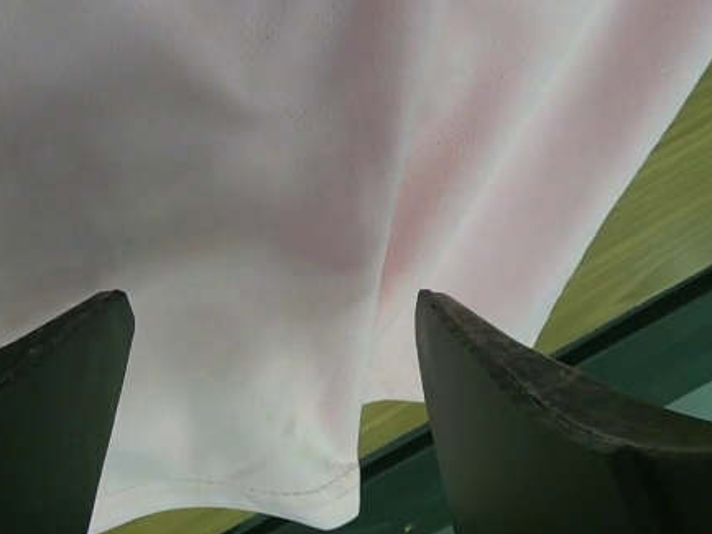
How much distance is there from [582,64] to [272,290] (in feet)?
0.343

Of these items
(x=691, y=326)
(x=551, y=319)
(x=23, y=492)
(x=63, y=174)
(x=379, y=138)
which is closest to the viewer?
(x=23, y=492)

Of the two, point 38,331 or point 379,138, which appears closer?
point 38,331

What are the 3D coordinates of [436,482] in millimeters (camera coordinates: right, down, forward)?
(43, 116, 360)

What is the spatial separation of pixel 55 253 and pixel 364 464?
21.3 centimetres

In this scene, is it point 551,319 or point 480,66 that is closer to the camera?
point 480,66

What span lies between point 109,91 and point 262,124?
3.4 centimetres

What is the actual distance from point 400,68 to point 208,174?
4.9cm

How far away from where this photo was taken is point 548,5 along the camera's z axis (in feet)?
0.514

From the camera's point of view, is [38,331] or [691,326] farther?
[691,326]

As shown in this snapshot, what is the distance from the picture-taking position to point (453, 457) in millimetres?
125

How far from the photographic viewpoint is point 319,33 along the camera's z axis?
0.129 metres

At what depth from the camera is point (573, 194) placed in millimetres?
209

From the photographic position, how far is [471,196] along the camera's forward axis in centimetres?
19.2

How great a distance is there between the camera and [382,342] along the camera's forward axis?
22.0 cm

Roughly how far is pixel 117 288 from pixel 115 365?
2.2 cm

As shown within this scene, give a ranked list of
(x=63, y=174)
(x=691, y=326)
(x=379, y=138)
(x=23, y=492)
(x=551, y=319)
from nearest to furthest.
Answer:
(x=23, y=492) → (x=63, y=174) → (x=379, y=138) → (x=551, y=319) → (x=691, y=326)

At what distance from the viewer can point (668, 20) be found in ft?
0.587

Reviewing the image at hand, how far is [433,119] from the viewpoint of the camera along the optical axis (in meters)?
0.165

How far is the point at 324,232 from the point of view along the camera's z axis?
16.7 centimetres

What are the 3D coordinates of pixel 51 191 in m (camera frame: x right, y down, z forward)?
(-0.063, -0.016, 0.128)

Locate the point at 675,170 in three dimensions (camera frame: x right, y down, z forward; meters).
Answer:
(0.113, -0.035, 0.237)

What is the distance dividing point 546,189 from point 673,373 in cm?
24.5
